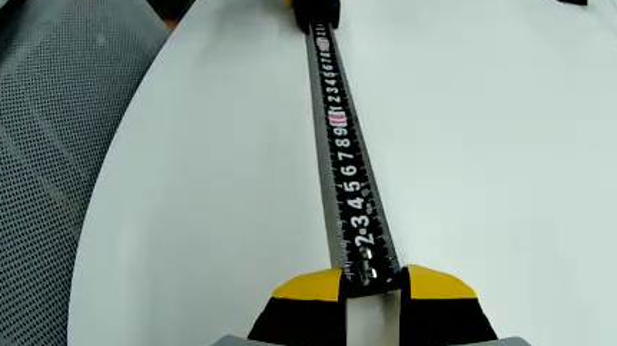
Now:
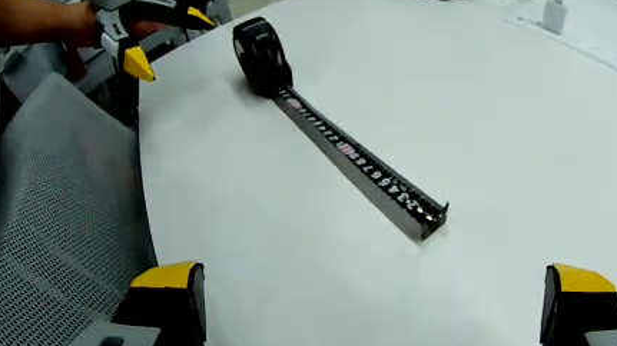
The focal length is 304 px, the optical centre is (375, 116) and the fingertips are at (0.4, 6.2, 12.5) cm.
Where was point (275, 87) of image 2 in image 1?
[313, 20]
